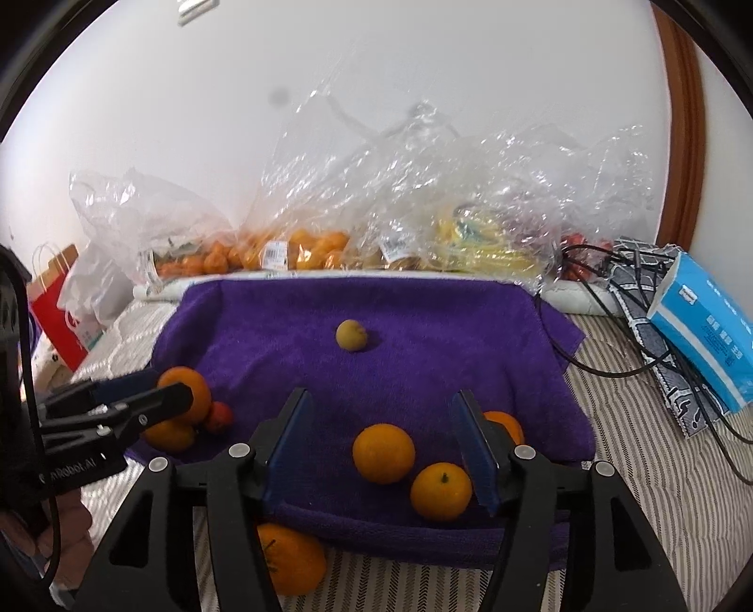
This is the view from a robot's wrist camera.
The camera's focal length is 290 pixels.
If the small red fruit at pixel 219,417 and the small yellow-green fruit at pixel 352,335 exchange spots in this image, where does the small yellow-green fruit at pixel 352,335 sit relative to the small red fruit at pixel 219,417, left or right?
left
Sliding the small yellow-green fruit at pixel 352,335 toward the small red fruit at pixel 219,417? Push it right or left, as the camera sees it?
left
